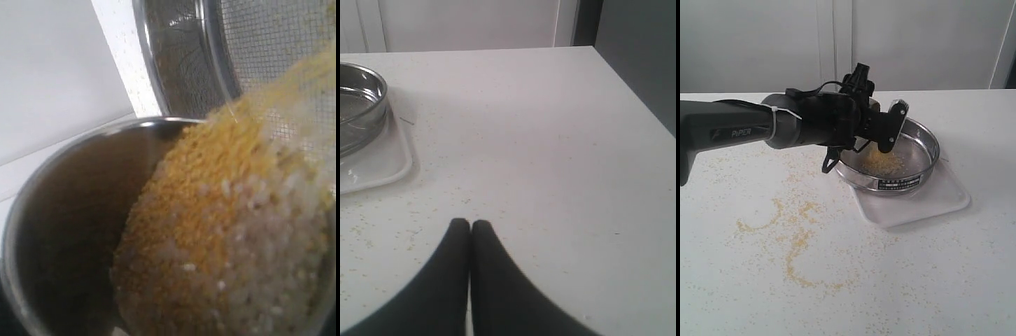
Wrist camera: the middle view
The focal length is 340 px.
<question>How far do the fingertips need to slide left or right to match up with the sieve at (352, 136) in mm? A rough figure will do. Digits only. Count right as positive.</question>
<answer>-130</answer>
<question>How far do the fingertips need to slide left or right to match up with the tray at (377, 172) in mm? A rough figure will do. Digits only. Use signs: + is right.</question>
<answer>-102</answer>
